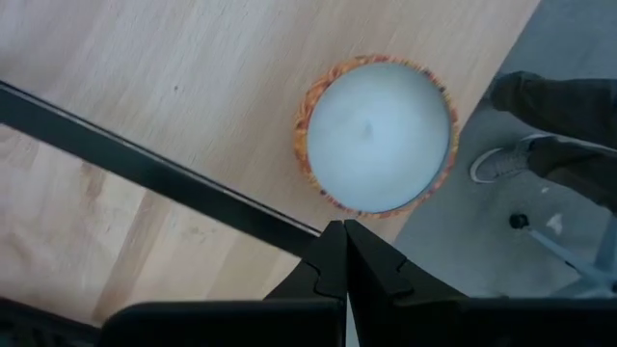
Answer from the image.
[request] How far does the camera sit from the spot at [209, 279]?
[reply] About 32.3 centimetres.
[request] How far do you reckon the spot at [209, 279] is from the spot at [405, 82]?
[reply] roughly 28.9 centimetres
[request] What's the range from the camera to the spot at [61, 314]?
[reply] Maybe 31.5 centimetres.
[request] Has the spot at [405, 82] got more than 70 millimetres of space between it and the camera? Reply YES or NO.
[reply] YES.
